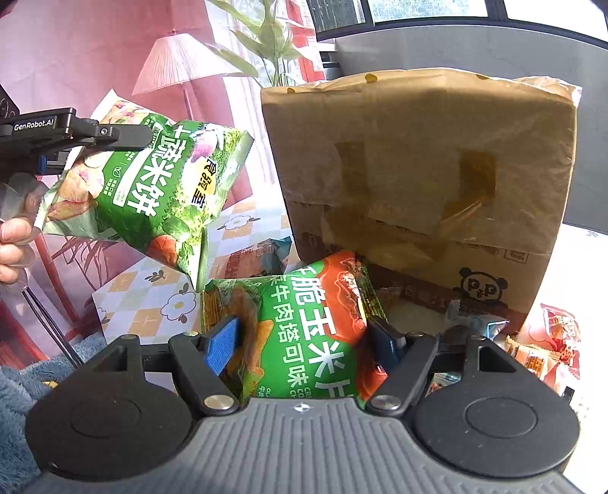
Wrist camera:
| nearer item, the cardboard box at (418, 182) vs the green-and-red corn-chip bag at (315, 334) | The green-and-red corn-chip bag. |
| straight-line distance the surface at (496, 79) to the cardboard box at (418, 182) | 10.4 centimetres. |
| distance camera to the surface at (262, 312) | 11.4 centimetres. |
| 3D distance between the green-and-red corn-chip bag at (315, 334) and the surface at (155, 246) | 13.4 centimetres. |
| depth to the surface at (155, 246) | 18.0 centimetres. |
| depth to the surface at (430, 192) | 20.0 centimetres. |
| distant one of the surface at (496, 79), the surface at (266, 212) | The surface at (266, 212). |
